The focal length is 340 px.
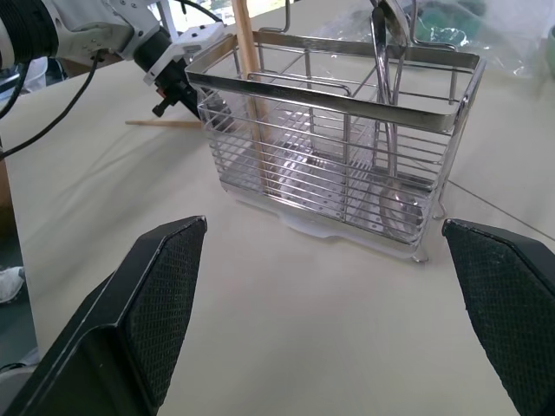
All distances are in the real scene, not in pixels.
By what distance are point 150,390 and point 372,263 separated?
23.8 cm

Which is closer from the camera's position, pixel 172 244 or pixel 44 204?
pixel 172 244

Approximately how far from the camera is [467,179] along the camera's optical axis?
13.09 inches

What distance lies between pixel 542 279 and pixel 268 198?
0.876 feet

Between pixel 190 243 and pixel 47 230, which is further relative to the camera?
pixel 47 230

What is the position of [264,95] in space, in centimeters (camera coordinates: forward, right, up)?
(22.5, -0.5, 7.3)

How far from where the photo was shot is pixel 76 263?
0.317 meters

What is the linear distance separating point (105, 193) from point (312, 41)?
0.275 metres

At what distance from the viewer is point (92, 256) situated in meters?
0.320

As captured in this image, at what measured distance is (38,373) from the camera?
0.164 feet

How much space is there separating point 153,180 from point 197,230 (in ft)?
1.048

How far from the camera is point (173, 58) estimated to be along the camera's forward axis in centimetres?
39.2

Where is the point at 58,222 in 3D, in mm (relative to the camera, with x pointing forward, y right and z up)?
(360, -228, -16)

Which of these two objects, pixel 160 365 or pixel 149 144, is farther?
pixel 149 144

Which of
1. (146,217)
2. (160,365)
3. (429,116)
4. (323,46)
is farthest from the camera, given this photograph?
(146,217)

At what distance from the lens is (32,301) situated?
0.296 meters

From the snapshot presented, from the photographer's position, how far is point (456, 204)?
1.023 feet

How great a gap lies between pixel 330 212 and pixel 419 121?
129mm

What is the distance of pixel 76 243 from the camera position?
33.5 cm

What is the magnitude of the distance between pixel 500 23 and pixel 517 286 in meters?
0.574

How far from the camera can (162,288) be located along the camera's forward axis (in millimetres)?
70

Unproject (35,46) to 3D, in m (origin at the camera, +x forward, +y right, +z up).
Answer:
(0.308, -0.217, 0.147)

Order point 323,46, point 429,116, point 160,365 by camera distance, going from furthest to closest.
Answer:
point 323,46 > point 429,116 > point 160,365
